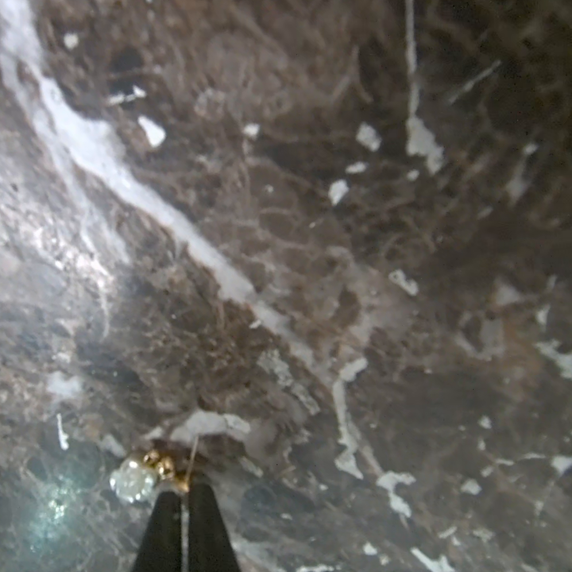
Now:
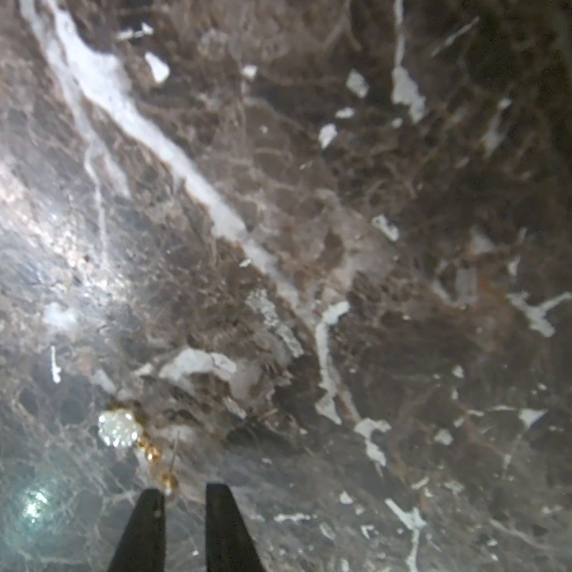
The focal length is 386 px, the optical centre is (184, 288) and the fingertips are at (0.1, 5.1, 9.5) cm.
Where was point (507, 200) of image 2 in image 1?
[534, 248]
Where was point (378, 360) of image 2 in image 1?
[400, 415]
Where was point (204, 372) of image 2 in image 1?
[216, 433]
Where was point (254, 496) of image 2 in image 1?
[274, 551]
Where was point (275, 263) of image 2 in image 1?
[287, 323]
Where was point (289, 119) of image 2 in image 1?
[296, 177]
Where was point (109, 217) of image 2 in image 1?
[109, 285]
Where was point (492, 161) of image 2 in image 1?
[517, 209]
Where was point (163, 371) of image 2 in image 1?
[174, 434]
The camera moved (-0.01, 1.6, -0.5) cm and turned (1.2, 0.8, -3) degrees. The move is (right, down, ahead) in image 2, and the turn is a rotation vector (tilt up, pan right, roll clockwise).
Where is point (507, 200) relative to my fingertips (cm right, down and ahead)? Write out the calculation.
In image 1: (534, 248)
Lens distortion: small
Without the rotation = (534, 248) rotated by (-1.2, -0.8, 3) degrees = (525, 275)
Shift in y = 275 - 200 = 75 px
Pixels from centre = 275 - 288 = -13 px
Depth = (focal length × move down - pixels from centre × move ahead) / shift = (386 × 1.6 - (-13) × (-0.5)) / 75 = (617.6 - 6.5) / 75 = 611.1 / 75 = 8.1 cm
Right of the camera ≈ 6.8 cm
Down from the camera ≈ -1.7 cm
Offset = (right, down, depth) - fingertips = (6.8, -1.7, 8.1) - (0.1, 5.1, 9.5) = (6.7, -6.8, -1.4) cm
Would closing now pinch that exact spot? no
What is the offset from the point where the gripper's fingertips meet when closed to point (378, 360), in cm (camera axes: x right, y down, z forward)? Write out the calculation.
In image 1: (400, 415)
Lens distortion: small
Without the rotation = (400, 415) rotated by (-1.2, -0.8, 3) degrees = (387, 434)
Shift in y = 434 - 360 = 74 px
Pixels from centre = 434 - 288 = 146 px
Depth = (focal length × move down - pixels from centre × move ahead) / shift = (386 × 1.6 - 146 × (-0.5)) / 74 = (617.6 - (-73)) / 74 = 690.6 / 74 = 9.3 cm
Right of the camera = (x - centre x) × depth / focal length = (378 - 184) × 9.3 / 386 = 4.7 cm
Down from the camera = (y - centre y) × depth / focal length = (360 - 288) × 9.3 / 386 = 1.7 cm
Offset = (right, down, depth) - fingertips = (4.7, 1.7, 9.3) - (0.1, 5.1, 9.5) = (4.6, -3.4, -0.2) cm
Would closing now pinch that exact spot? no
